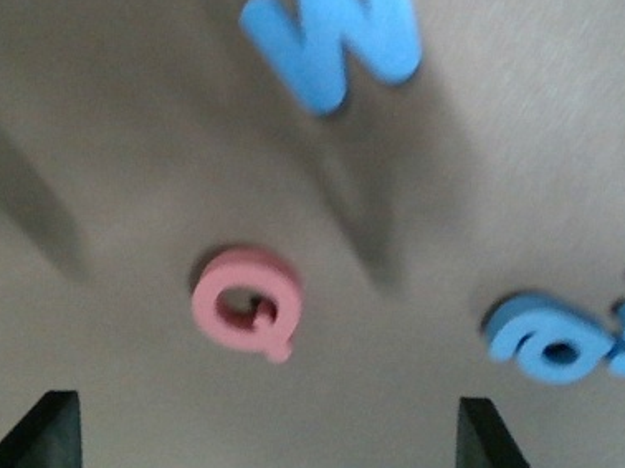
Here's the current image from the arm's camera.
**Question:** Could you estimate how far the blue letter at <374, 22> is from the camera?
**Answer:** About 14.5 centimeters.

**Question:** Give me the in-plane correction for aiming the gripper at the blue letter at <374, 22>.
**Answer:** Needs 2.5 centimeters to the right and 10.1 centimeters up to point at the blue letter at <374, 22>.

